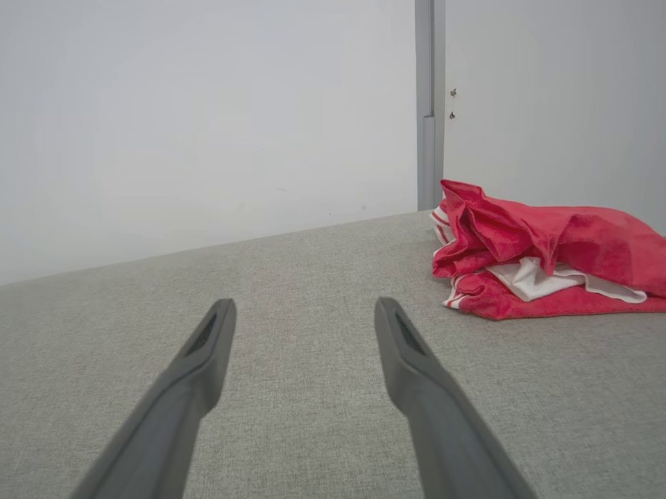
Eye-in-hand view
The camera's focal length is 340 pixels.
- From this vantage point, how far off is the garment at <553, 254>?
(A) 26.8 cm
(B) 50.4 cm
- (A) 26.8 cm
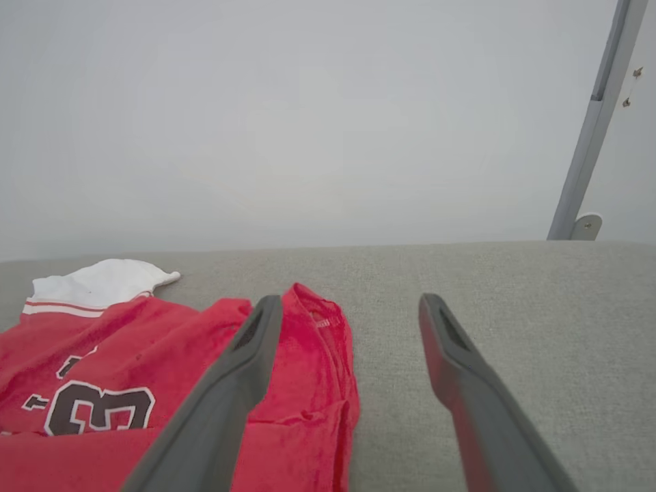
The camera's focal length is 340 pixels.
- From this vantage point, how far off is the pale wall at <248, 124>?
(A) 93.0 cm
(B) 32.6 cm
(C) 46.2 cm
(D) 65.6 cm
- (C) 46.2 cm
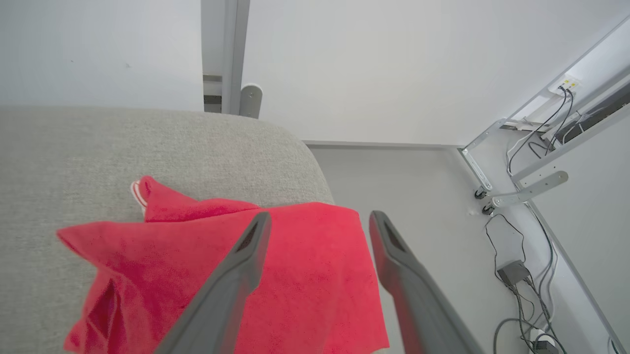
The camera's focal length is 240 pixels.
- From this vantage point, how far off is point <155, 161>?
(A) 25.3 cm
(B) 11.8 cm
- (A) 25.3 cm
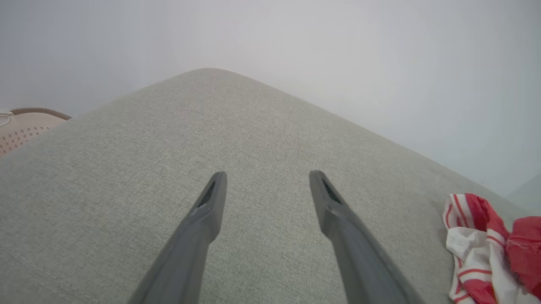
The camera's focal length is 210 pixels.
- From this vantage point, how far off is the garment at <486, 253>?
(A) 87.8 cm
(B) 34.6 cm
(C) 55.1 cm
(D) 21.7 cm
- (D) 21.7 cm
